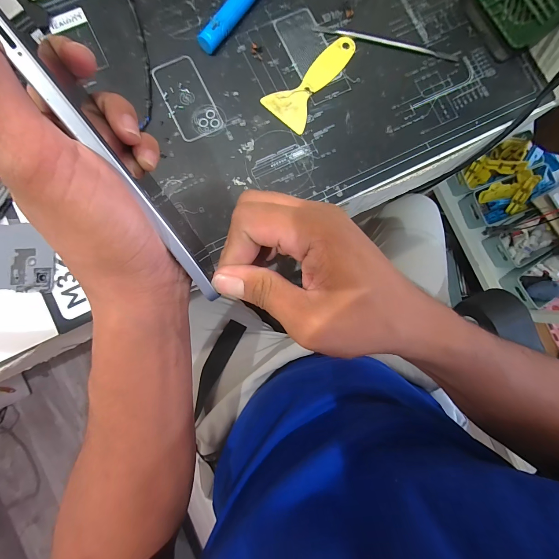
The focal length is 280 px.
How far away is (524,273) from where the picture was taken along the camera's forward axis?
76.1cm

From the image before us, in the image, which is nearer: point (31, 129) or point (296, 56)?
point (31, 129)

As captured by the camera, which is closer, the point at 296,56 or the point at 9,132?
the point at 9,132

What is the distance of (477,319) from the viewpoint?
413mm

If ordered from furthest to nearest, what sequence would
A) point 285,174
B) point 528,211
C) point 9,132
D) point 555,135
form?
point 528,211, point 555,135, point 285,174, point 9,132

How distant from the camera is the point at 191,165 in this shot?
11.51 inches

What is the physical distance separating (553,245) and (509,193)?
197mm

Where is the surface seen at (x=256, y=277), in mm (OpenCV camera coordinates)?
(-13, -1, 156)

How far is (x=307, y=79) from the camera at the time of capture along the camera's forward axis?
304 millimetres

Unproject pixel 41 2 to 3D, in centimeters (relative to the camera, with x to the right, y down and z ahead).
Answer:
(-25.3, -29.4, 29.3)

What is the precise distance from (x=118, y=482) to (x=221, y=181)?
26.3 cm

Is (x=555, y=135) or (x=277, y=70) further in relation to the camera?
(x=555, y=135)

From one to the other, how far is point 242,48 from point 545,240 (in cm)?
88.7

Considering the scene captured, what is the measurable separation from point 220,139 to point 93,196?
0.224 m

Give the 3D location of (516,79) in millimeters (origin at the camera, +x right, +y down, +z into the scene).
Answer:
(273, -231, 317)

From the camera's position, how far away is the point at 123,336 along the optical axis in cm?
14.1

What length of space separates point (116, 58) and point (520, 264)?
942 millimetres

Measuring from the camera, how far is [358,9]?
314 millimetres

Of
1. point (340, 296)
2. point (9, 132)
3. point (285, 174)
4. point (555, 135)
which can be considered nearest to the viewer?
point (9, 132)

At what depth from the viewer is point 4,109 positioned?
9.1cm

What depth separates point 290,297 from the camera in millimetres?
147

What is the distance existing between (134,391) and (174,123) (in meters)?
0.269

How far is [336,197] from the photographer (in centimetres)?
29.7
